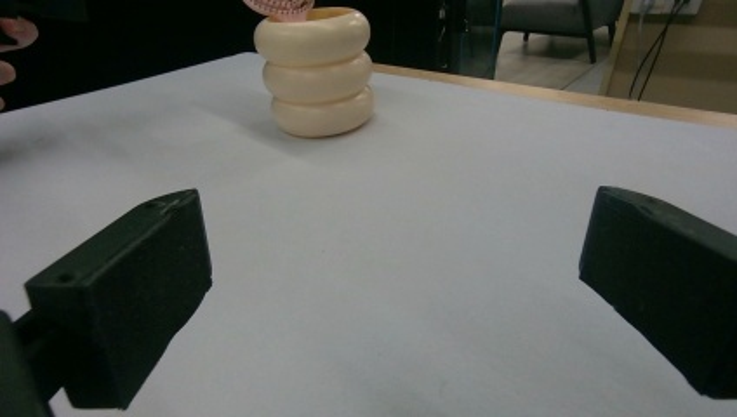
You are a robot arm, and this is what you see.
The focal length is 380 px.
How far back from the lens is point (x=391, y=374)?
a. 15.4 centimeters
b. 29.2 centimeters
a
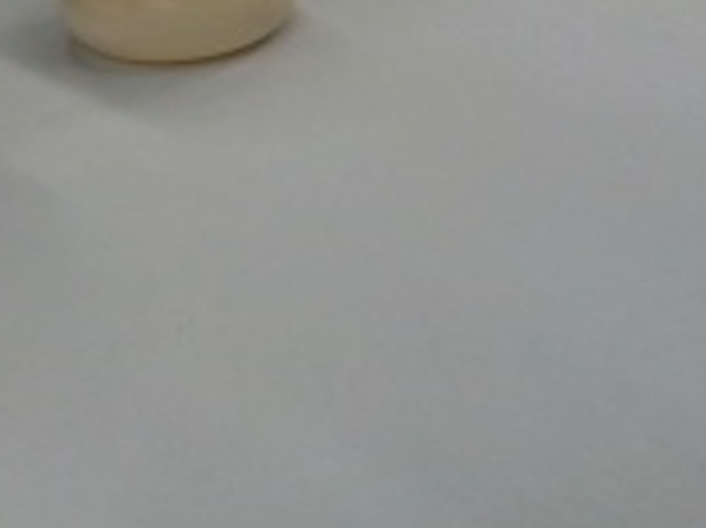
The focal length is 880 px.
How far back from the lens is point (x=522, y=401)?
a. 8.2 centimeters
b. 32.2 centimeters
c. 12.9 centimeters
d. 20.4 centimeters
d
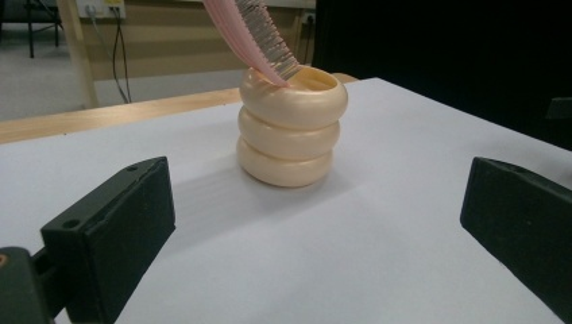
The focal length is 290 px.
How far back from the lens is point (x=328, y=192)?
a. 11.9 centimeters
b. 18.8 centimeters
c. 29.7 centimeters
c
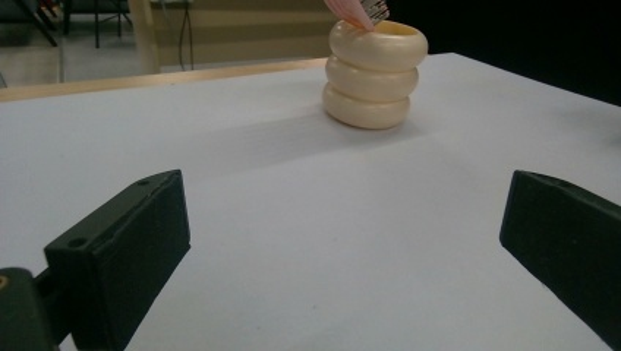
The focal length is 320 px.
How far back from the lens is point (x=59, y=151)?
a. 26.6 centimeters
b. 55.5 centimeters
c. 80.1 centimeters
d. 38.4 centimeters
a
